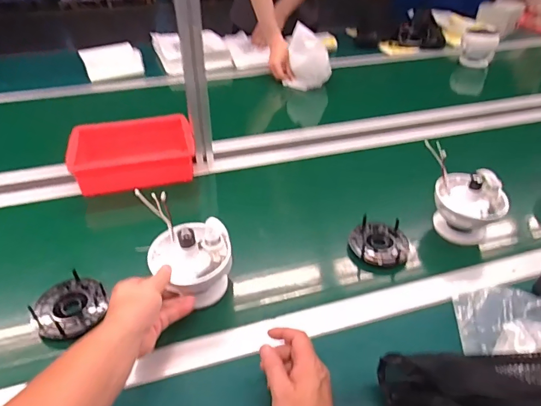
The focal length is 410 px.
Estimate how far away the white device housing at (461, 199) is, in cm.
72.6
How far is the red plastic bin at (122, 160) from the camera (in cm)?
88.0
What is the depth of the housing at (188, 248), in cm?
62.6
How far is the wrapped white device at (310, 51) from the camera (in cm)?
122.9
